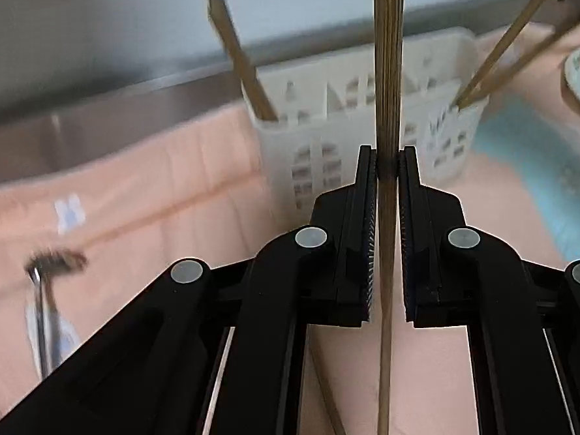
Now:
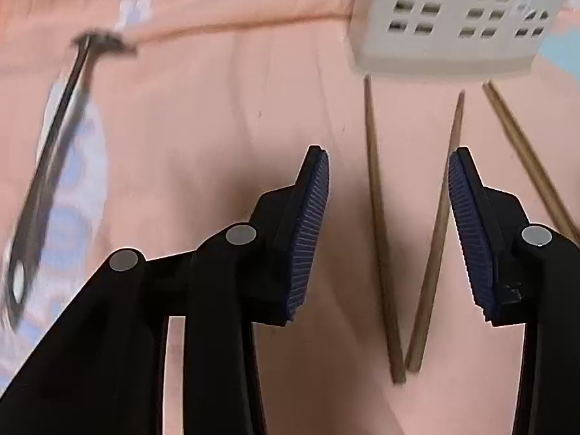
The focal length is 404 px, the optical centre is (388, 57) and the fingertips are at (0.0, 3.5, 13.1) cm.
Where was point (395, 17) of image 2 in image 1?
[298, 198]
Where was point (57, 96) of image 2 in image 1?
[32, 322]
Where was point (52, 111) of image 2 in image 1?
[34, 335]
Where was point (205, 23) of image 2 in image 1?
[133, 220]
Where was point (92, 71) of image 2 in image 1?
[52, 293]
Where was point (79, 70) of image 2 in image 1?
[41, 296]
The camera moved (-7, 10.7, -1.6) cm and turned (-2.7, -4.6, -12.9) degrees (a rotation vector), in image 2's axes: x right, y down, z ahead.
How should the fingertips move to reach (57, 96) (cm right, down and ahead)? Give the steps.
Same point in image 1: (32, 322)
Lens distortion: too large to triangulate
Estimated depth ≈ 21.4 cm
Right of the camera ≈ -23.6 cm
Down from the camera ≈ 2.8 cm
Offset = (right, down, depth) - fingertips = (-23.6, 2.8, 21.4) - (0.0, 3.5, 13.1) = (-23.6, -0.7, 8.3) cm
Between the fingers? no
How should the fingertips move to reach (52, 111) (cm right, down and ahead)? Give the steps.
Same point in image 1: (34, 335)
Lens distortion: too large to triangulate
Estimated depth ≈ 20.6 cm
Right of the camera ≈ -23.4 cm
Down from the camera ≈ 3.7 cm
Offset = (right, down, depth) - fingertips = (-23.4, 3.7, 20.6) - (0.0, 3.5, 13.1) = (-23.4, 0.2, 7.5) cm
Between the fingers? no
